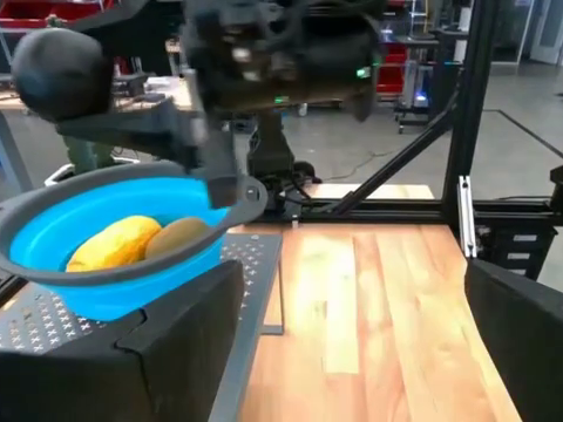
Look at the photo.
distance from fingertips to the yellow-orange oval fruit near (115,245)? I need it in centimetres. Just the number.
29.8
